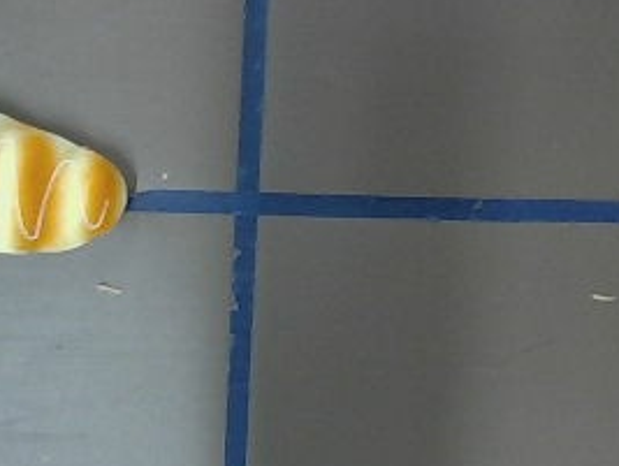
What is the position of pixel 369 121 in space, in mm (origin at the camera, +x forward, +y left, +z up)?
(465, -26, 47)

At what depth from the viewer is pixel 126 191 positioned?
18.15 inches

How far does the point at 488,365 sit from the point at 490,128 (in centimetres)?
10.5

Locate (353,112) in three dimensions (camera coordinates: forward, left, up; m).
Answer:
(0.464, -0.019, 0.051)

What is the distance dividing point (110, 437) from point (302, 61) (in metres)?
0.184

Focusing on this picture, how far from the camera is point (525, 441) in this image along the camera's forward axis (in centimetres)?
49.2

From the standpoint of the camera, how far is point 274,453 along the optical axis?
48.4 centimetres

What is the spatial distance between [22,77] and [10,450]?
0.535ft

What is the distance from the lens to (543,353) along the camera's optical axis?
48.6 centimetres

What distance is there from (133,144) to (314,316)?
0.352 feet

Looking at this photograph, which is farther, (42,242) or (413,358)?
(413,358)

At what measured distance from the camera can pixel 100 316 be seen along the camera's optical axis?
1.539 feet

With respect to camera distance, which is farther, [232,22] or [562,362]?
[562,362]

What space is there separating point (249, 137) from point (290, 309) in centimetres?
7.7

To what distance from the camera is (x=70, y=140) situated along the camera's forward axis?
0.456 metres

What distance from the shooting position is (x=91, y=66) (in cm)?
45.4

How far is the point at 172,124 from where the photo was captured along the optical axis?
0.460m

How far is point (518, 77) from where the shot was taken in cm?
46.7

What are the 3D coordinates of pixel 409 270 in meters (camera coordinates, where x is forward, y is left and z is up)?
(0.476, -0.044, -0.016)

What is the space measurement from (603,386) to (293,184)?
0.169m
